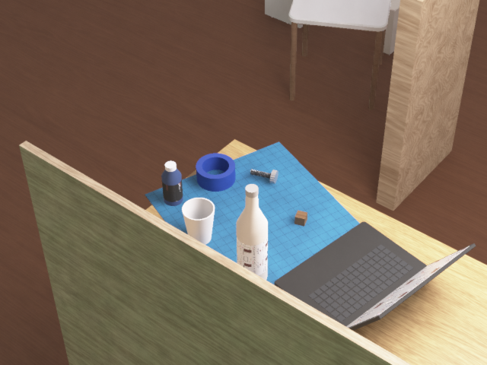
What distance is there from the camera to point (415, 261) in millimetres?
2311

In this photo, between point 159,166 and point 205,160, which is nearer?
point 205,160

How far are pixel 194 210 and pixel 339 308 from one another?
1.530ft

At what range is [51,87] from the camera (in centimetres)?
443.2

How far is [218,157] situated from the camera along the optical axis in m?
2.570

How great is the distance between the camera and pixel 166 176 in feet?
7.977

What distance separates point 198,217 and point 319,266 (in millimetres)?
345

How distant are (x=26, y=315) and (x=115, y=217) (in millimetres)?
1620

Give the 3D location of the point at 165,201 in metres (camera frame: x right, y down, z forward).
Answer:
(-0.214, 0.051, 2.490)

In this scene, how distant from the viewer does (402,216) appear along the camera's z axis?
373.4 cm

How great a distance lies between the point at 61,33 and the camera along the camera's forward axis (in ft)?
15.744

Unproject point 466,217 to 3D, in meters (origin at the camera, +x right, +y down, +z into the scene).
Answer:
(0.919, 0.142, 3.727)

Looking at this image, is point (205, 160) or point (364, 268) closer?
point (364, 268)

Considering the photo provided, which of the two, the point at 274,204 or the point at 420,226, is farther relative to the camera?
the point at 420,226

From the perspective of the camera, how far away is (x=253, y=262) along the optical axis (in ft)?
7.239

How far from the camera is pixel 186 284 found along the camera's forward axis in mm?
1852

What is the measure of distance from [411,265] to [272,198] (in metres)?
0.438
